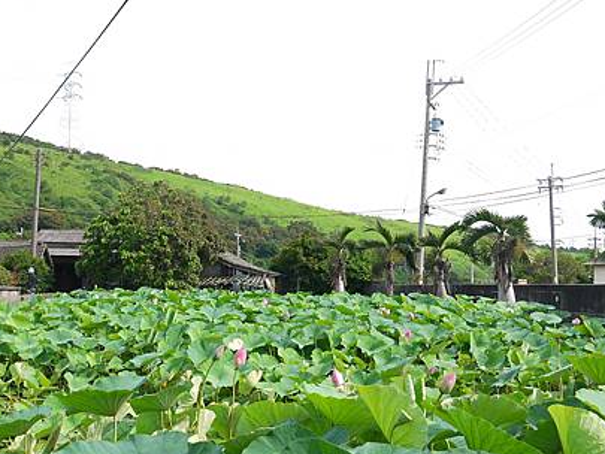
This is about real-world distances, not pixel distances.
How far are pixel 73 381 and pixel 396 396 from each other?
3.24m

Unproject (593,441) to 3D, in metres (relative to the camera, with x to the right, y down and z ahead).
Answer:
(0.39, 0.29, 1.07)

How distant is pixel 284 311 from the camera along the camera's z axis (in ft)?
28.8

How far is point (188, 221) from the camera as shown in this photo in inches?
1275

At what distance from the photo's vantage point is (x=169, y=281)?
2812 centimetres

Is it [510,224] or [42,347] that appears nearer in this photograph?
[42,347]

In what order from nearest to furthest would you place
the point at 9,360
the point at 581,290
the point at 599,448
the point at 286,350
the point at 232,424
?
the point at 599,448
the point at 232,424
the point at 286,350
the point at 9,360
the point at 581,290

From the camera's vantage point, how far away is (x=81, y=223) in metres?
60.3

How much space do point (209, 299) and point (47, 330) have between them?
4723 millimetres

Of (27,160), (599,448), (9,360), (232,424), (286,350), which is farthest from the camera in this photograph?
(27,160)

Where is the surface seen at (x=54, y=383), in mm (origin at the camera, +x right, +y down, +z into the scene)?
(-1757, 1106, 5511)

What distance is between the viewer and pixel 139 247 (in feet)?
96.3

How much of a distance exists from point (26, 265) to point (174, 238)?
20.0 ft

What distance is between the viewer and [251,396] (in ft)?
11.0

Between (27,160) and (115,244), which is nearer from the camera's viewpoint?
(115,244)

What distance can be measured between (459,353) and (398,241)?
20.0 meters

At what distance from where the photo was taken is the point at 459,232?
849 inches

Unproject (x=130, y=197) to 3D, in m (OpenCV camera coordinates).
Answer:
(-6.87, -1.16, 31.56)

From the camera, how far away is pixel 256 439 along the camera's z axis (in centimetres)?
103

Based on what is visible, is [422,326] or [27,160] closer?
[422,326]

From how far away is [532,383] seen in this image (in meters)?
3.00

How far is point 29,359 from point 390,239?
1963cm

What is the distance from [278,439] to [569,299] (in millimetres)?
18280
